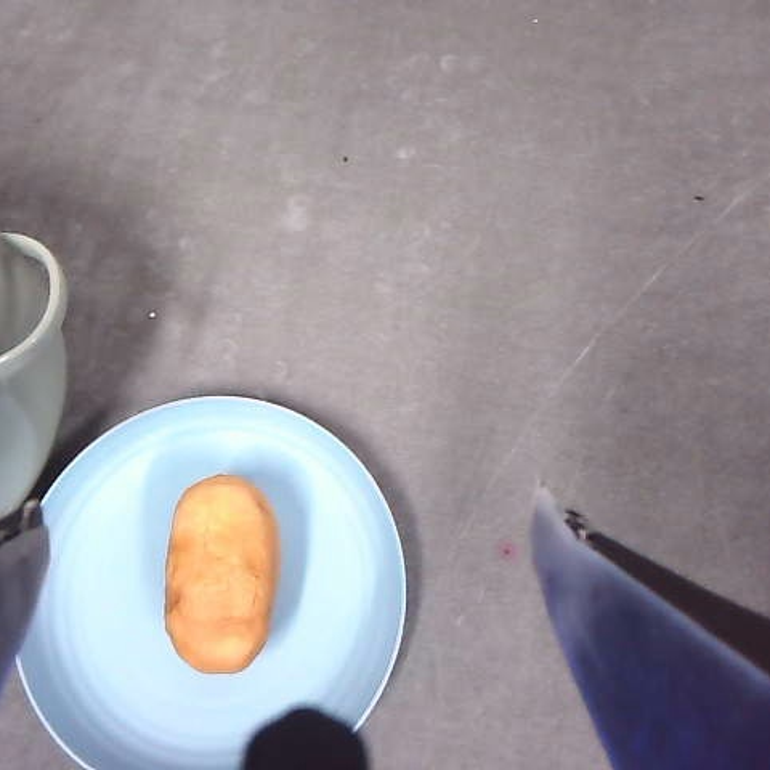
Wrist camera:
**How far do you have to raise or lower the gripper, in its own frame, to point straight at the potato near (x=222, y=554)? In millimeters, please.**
down by 125 millimeters

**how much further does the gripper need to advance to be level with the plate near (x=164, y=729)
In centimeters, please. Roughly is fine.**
16 centimeters

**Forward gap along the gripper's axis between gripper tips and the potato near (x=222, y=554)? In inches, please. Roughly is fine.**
7 inches

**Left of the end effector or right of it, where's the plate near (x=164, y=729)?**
left

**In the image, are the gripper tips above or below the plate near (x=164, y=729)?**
above

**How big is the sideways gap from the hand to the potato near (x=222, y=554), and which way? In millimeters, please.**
left by 33 millimeters

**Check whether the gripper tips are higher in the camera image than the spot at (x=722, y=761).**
yes

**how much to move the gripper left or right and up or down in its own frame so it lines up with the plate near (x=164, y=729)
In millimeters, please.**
left by 64 millimeters, then down by 219 millimeters

